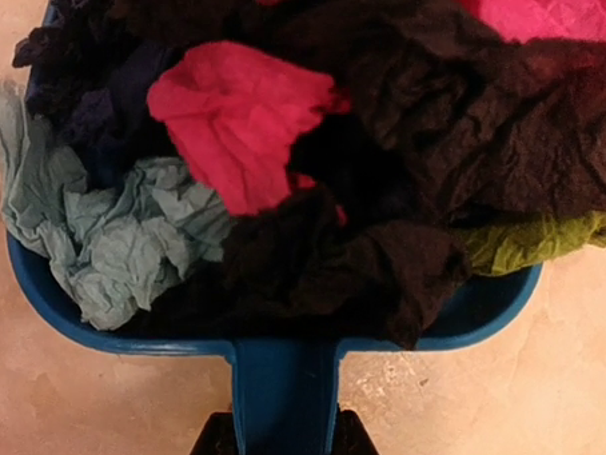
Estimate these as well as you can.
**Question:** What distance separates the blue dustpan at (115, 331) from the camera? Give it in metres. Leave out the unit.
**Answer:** 0.083

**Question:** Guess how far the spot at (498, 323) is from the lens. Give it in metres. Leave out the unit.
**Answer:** 0.091

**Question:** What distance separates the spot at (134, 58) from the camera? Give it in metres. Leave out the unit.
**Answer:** 0.076

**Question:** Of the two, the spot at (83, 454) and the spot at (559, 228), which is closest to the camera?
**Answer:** spot at (559, 228)

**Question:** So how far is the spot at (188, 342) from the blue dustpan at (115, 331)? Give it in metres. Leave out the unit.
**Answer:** 0.015

